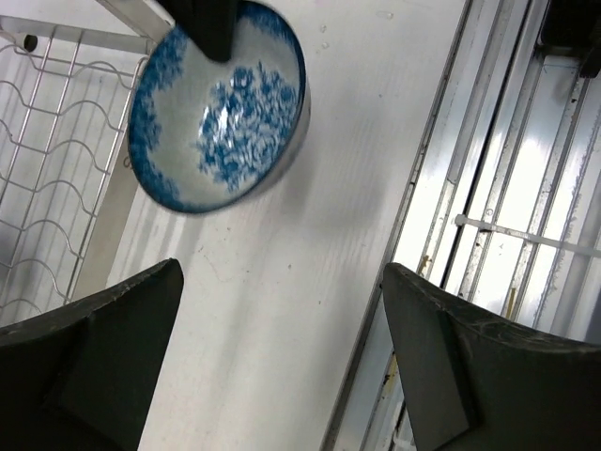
Q1. what is distance of the patterned bowl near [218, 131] to the camera
(A) 6.6 in (B) 13.2 in (C) 9.3 in
A1. C

Q2. Which way, and how far, should the hand shift sideways to be centered on the dish rack near [66, 89]?
(A) left: 10.0 in (B) right: 10.0 in
A2. A

Q3. What's the along-axis gap between the gripper tips and the dish rack near [66, 89]?
(A) 11.7 in (B) 3.1 in (C) 22.9 in (D) 6.0 in
A3. A

Q4. Sighting down the gripper, is the patterned bowl within 1 in of that line?
(A) No (B) Yes
A4. A

